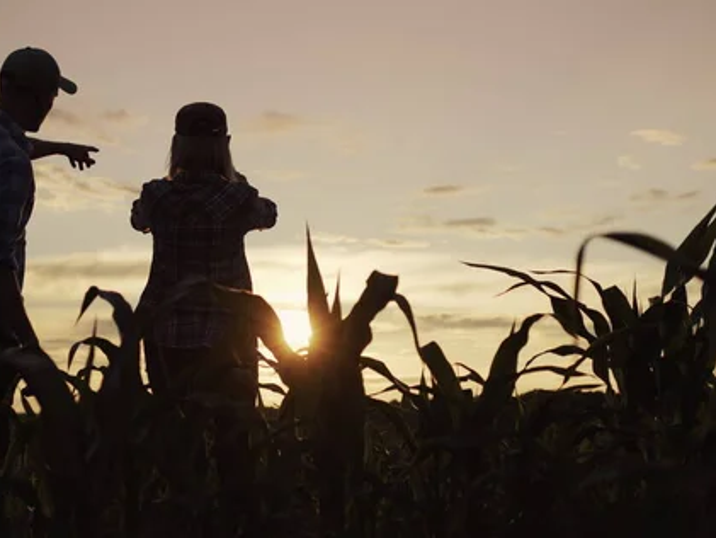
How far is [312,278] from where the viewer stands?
235cm

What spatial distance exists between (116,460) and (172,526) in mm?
199

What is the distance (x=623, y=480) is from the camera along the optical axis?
2.29 m

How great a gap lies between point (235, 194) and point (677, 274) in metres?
3.50

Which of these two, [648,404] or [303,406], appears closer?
[303,406]

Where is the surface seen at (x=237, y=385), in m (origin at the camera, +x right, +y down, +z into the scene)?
(-0.32, 0.31, 3.07)

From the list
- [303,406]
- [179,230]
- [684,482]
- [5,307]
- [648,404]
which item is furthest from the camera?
[179,230]

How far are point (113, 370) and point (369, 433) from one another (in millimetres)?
1821

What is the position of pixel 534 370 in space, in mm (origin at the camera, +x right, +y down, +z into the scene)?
(444, 254, 2868)

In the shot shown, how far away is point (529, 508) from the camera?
7.94 feet

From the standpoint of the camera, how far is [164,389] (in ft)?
8.38

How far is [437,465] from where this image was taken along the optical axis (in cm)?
262

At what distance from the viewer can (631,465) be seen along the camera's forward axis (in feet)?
6.91

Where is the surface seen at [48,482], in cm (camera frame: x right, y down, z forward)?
(-61, 42, 227)

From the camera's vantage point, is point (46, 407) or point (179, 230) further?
point (179, 230)

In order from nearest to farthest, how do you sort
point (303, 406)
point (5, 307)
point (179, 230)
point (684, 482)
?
point (684, 482) → point (303, 406) → point (5, 307) → point (179, 230)

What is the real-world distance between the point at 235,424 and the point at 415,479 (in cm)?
46

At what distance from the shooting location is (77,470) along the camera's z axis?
7.10 feet

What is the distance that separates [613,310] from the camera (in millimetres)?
3211

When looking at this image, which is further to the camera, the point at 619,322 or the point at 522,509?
the point at 619,322

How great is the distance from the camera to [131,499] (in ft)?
7.60

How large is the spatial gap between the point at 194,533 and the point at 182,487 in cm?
11

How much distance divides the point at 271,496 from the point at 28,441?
0.83m
